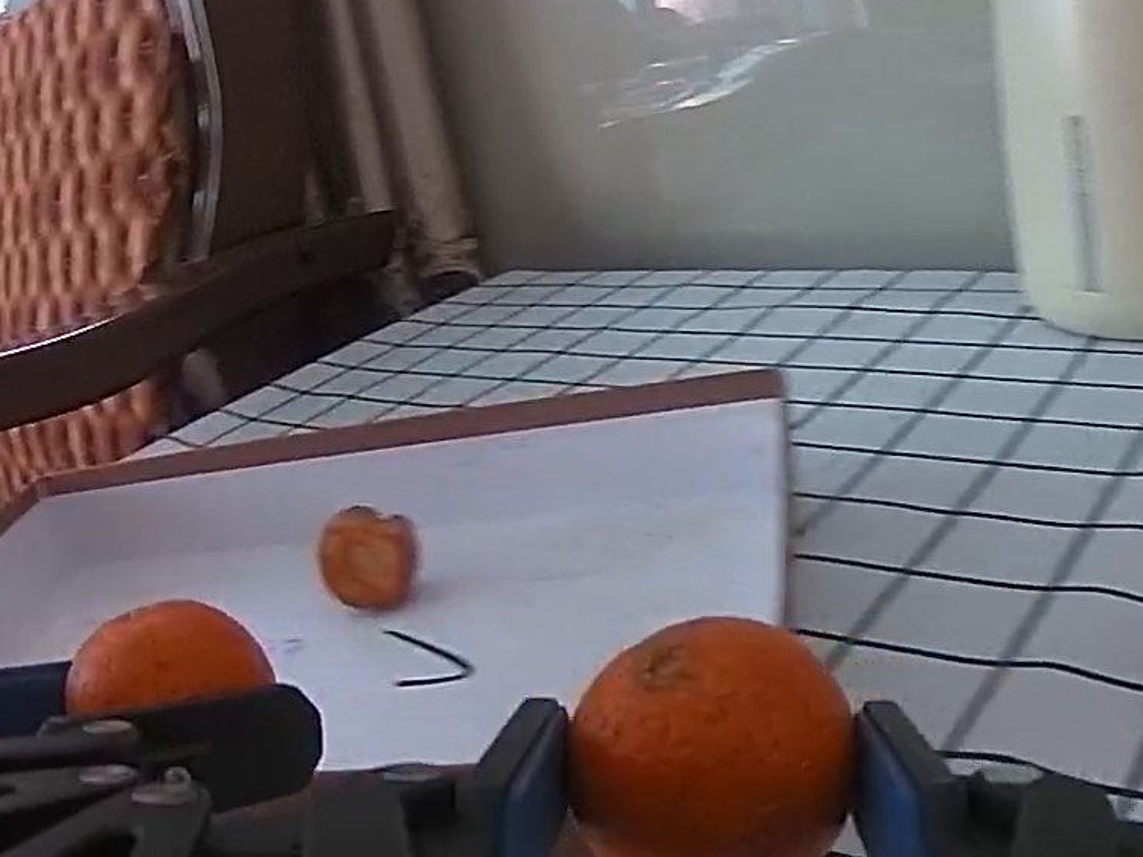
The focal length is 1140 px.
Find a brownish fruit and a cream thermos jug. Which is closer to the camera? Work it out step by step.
Brownish fruit: at (361, 552), depth: about 37.3 cm
Cream thermos jug: at (1133, 64), depth: about 45.1 cm
Comparison: 37.3 < 45.1
Answer: brownish fruit
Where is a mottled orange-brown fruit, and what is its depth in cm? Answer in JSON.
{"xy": [709, 744], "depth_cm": 12.5}
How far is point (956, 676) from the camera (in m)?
0.301
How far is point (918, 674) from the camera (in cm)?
30.4
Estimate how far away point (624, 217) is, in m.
0.827
